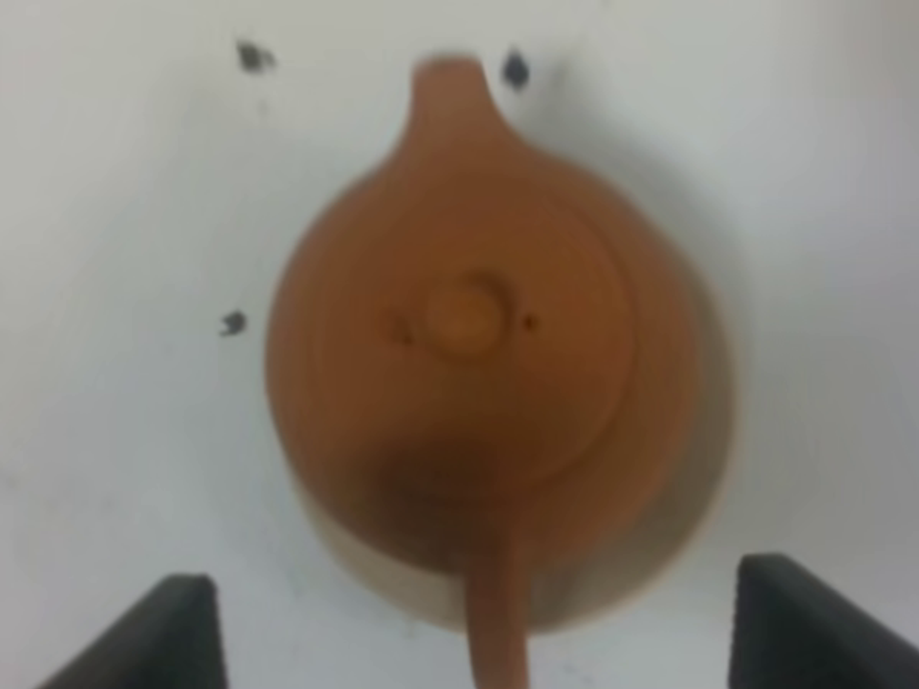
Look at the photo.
Where does the brown teapot sit laterally compared with the fingertips? I need it in mm. No need to be exact.
Answer: right 5mm
How much up-down offset separates the brown teapot from the TCP's approach line in the tool frame? I need it in mm. No need to be exact.
Answer: up 18mm
How far do the fingertips need to slide left or right to match up with the pale beige disc? I need it in mm. No need to be exact.
Answer: right 62mm
how far ahead of the gripper tips is the pale beige disc along its axis
I need it in mm. No need to be exact.
Answer: 89mm
How far ahead of the fingertips, along the approach axis, is the brown teapot? I need it in mm. No need to be exact.
Answer: 53mm
